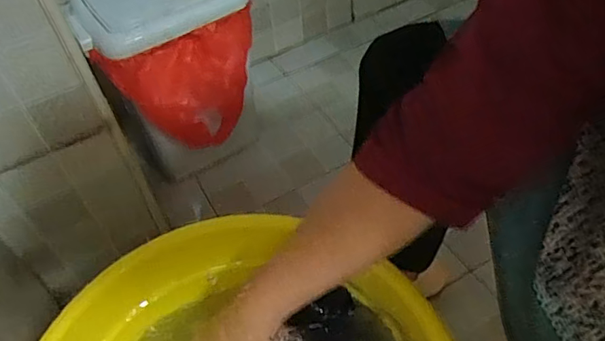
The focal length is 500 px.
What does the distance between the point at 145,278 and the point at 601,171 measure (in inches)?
16.43

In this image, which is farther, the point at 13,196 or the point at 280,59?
the point at 280,59

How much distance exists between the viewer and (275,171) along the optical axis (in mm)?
1045

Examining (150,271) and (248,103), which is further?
(248,103)

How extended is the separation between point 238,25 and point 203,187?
34.0 centimetres

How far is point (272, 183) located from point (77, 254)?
40.5 cm

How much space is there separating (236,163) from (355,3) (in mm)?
584

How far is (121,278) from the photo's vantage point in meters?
0.477

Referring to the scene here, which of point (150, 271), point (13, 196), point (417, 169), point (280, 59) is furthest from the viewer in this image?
point (280, 59)

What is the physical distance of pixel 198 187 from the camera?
98.2 cm

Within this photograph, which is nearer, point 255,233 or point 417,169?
point 417,169

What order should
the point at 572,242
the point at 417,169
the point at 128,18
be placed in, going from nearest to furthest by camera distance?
the point at 417,169
the point at 572,242
the point at 128,18

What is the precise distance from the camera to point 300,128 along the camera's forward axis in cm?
106.7

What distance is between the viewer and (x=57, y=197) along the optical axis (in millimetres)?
701

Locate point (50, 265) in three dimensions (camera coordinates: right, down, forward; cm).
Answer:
(-39.6, 14.8, 77.5)

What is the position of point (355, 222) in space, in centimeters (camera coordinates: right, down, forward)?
(3.9, 3.8, 36.9)

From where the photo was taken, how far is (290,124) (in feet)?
3.476

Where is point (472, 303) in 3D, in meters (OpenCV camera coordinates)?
(0.263, 0.206, 0.786)

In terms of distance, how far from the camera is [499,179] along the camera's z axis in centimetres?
34.7

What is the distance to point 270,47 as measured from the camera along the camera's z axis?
124.2 centimetres

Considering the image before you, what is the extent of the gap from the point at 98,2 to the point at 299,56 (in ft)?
2.049

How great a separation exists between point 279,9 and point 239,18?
42.4 centimetres

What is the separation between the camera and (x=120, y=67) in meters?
0.734
